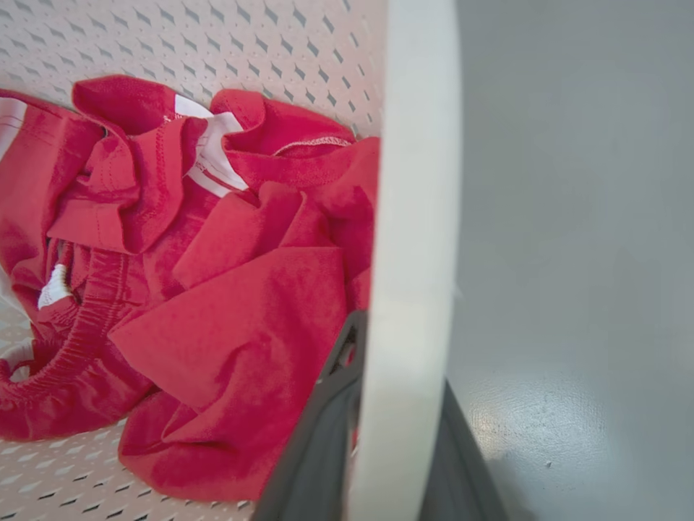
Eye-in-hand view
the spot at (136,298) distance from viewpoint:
205 mm
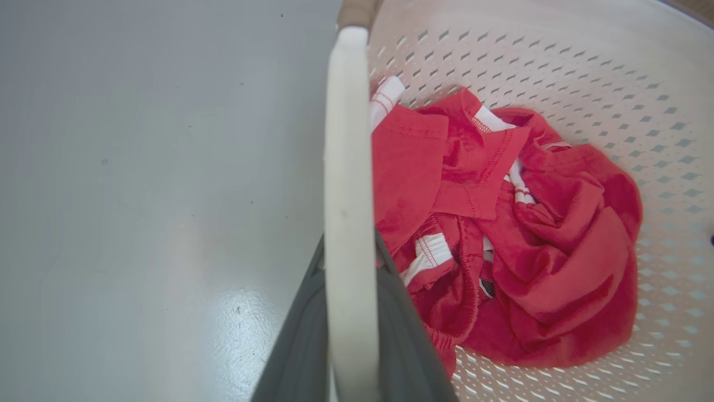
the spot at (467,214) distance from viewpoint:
197 mm
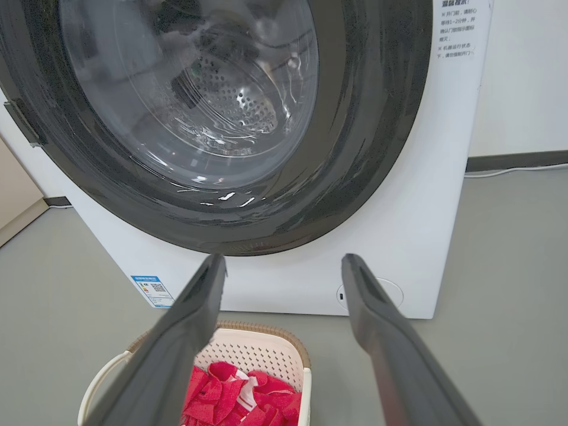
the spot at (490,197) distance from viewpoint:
744 mm
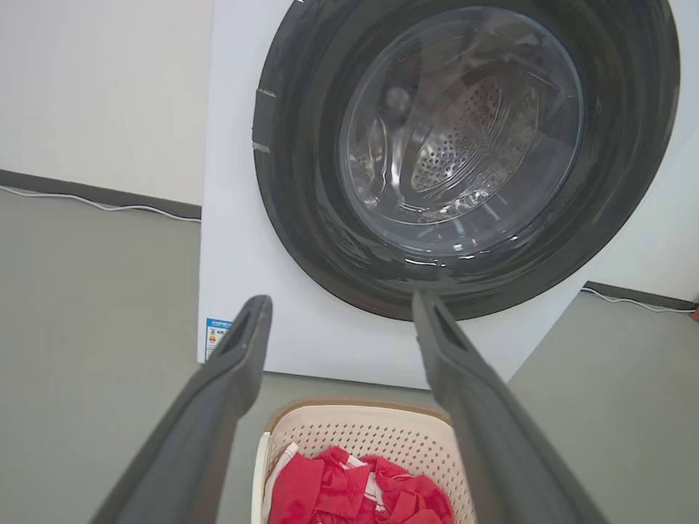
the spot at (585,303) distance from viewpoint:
1245 mm
